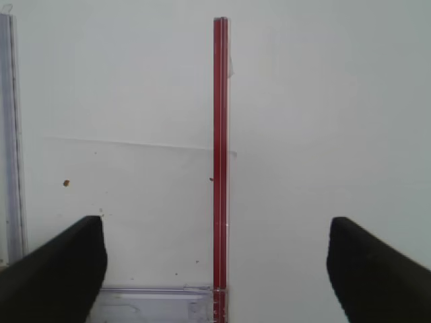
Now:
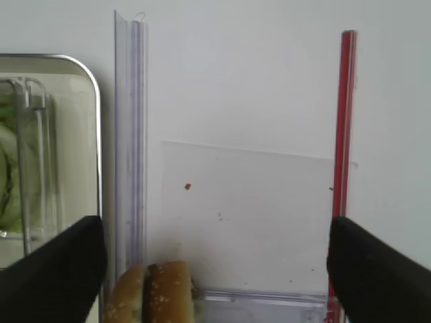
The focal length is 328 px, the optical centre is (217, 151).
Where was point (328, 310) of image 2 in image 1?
[214, 301]
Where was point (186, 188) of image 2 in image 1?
[65, 184]
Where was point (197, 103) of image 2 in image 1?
[71, 97]
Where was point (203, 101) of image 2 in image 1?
[77, 94]
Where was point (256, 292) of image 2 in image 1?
[143, 287]
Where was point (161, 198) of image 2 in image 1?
[39, 196]
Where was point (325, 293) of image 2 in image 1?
[210, 284]
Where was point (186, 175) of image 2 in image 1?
[63, 171]
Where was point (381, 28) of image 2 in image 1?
[250, 16]
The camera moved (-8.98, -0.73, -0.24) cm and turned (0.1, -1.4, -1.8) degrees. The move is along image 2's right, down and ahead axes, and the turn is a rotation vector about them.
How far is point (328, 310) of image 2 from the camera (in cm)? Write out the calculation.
Same point in image 1: (214, 301)
Lens distortion: small
Without the rotation = (214, 301) rotated by (-0.1, 1.4, 1.8) degrees = (217, 302)
Parallax in x = 217 − 328 = -111 px
Pixels from centre = 217 − 217 = 0 px
Depth = (focal length × move right − pixels from centre × move ahead) ÷ parallax = (328 × (-8.98) − 0 × (-0.24)) ÷ (-111) = (-2945.44 − 0) ÷ (-111) = -2945.44 ÷ (-111) = 26.5 cm
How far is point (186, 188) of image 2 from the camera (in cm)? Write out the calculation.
Same point in image 1: (65, 184)
Lens distortion: small
Without the rotation = (65, 184) rotated by (-0.1, 1.4, 1.8) degrees = (74, 180)
Parallax in x = 74 − 186 = -112 px
Pixels from centre = 74 − 217 = -143 px
Depth = (focal length × move right − pixels from centre × move ahead) ÷ parallax = (328 × (-8.98) − (-143) × (-0.24)) ÷ (-112) = (-2945.44 − 34.32) ÷ (-112) = -2979.76 ÷ (-112) = 26.6 cm
